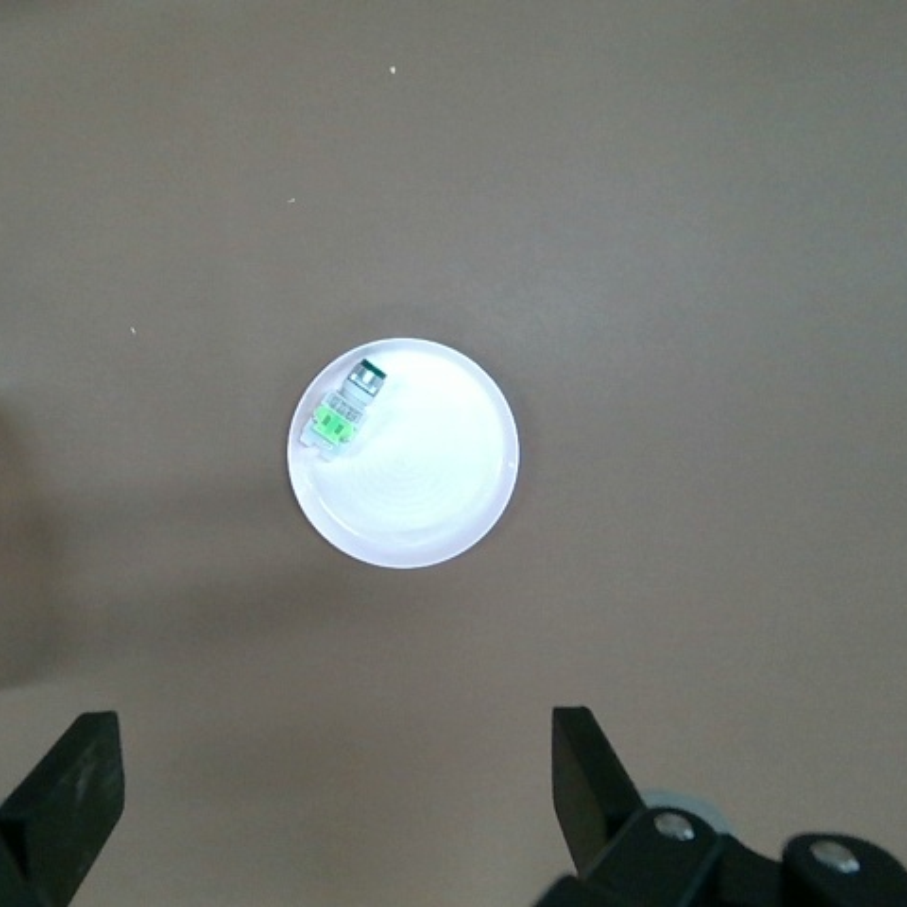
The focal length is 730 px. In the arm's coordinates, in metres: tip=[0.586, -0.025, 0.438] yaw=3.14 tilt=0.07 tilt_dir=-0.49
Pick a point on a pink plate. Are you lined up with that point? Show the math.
Pink plate: at (420, 499)
Going straight down, the gripper lands at: (400, 484)
Error right in the picture ≈ 0.016 m
Error up in the picture ≈ -0.013 m
Picture right, in the arm's axes = (cos(yaw), sin(yaw)) = (cos(3.14), sin(3.14)) = (-1.000, 0.002)
Picture up, in the arm's axes = (-sin(yaw), cos(yaw)) = (-0.002, -1.000)
Move = error right × picture right + error up × picture up = 0.016 × (-1.000, 0.002) + (-0.013) × (-0.002, -1.000) = (-0.016, 0.013) m
Target = tip + move = (0.586, -0.025) + (-0.016, 0.013) = (0.570, -0.012) m
Distance to move = √((-0.016)² + 0.013²) = 0.021 m
Lined up (within 0.02 m)? 0.021 ≥ 0.02, so no
